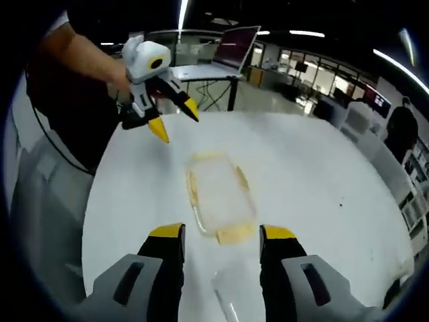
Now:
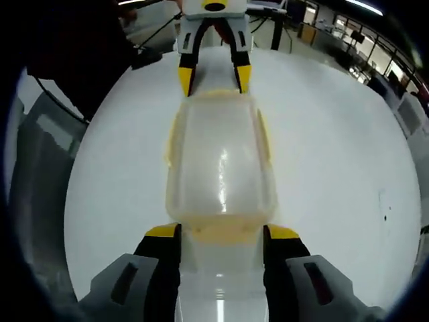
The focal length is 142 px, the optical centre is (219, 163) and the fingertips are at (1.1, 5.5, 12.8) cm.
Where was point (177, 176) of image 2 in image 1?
[198, 210]
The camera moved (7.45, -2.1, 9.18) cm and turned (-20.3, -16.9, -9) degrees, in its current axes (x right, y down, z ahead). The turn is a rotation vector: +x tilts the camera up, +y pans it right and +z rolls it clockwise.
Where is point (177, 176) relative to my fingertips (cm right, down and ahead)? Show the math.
In image 1: (198, 210)
Lens distortion: small
Corrected for the turn = (198, 210) rotated by (20.3, 16.9, 9) degrees = (238, 157)
Disparity in x = 238 - 177 = 61 px
Pixels from centre = 238 - 219 = 19 px
Depth = (focal length · move right - pixels from centre · move ahead) / disparity = (142 · 7.45 - 19 · 9.18) / 61 = (1057.9 - 174.42) / 61 = 883.48 / 61 = 14.5 cm
Right of the camera = (x - centre x) · depth / focal length = (177 - 219) · 14.5 / 142 = -4.3 cm
Down from the camera = (y - centre y) · depth / focal length = (176 - 163) · 14.5 / 142 = 1.3 cm
From the fingertips = (right, down, depth) - fingertips = (-4.3, 1.3, 14.5) - (1.1, 5.5, 12.8) = (-5.4, -4.2, 1.7) cm
If I closed now, would that point be between the fingertips? no
